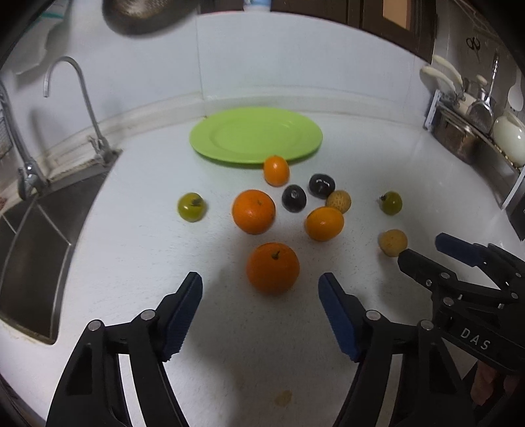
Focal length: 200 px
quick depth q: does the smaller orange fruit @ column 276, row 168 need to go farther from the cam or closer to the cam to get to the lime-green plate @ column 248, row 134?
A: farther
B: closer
A
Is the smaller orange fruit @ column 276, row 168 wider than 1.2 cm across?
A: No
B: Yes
B
